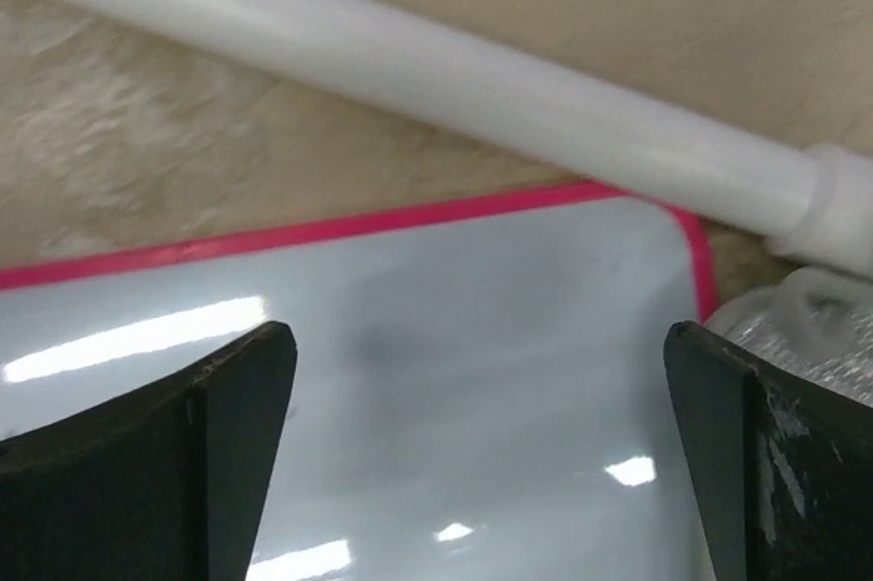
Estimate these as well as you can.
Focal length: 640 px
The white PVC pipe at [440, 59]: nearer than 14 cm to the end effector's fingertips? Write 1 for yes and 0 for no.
1

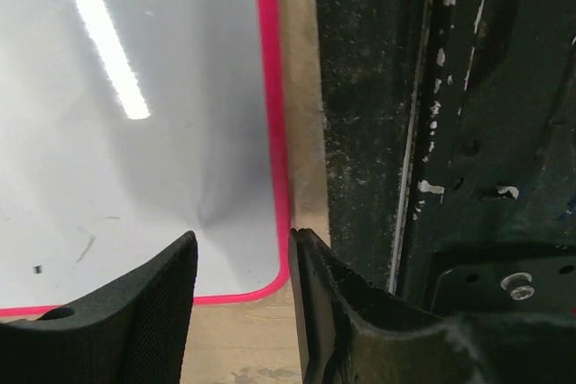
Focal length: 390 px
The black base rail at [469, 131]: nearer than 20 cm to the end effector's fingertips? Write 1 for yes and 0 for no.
1

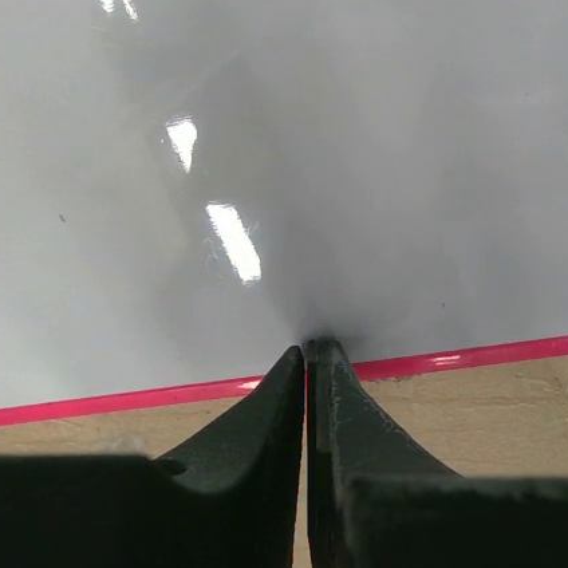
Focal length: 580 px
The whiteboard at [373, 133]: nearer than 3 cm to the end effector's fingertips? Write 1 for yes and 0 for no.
0

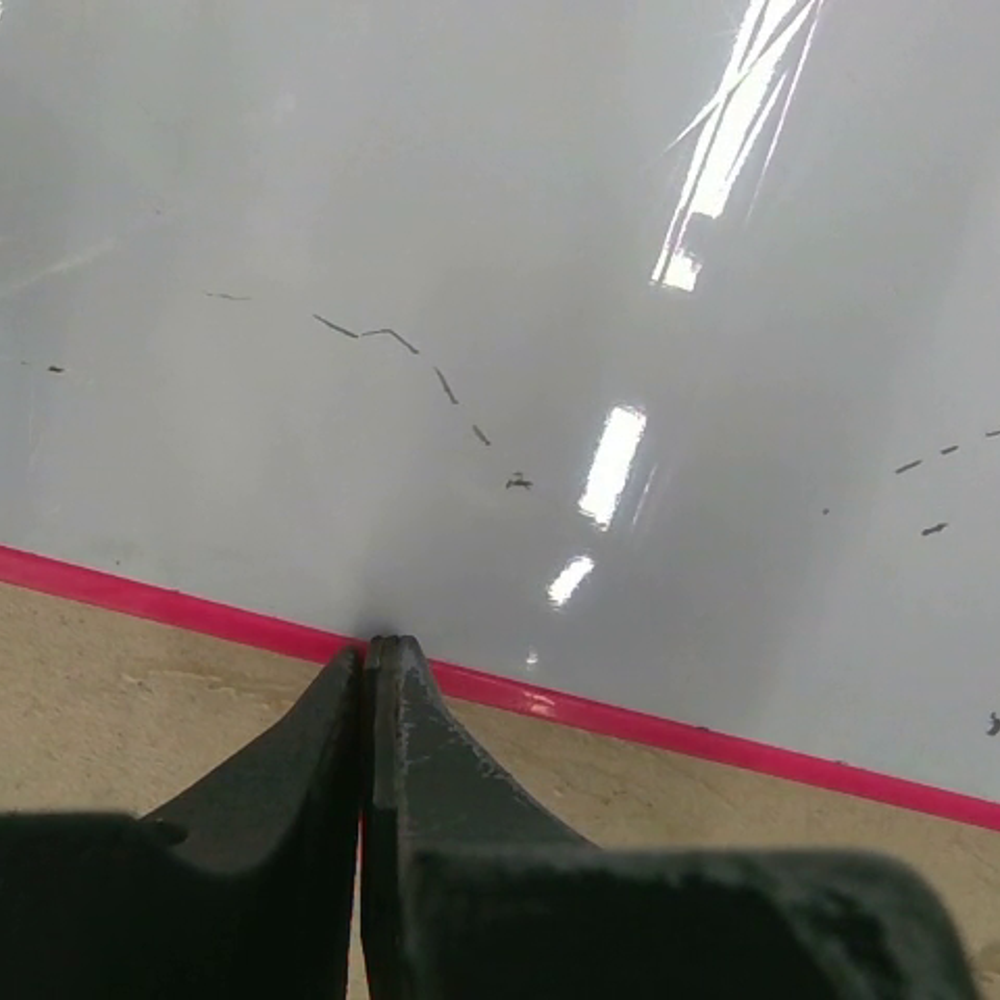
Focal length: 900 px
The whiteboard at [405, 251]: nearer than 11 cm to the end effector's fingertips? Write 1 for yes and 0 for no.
1

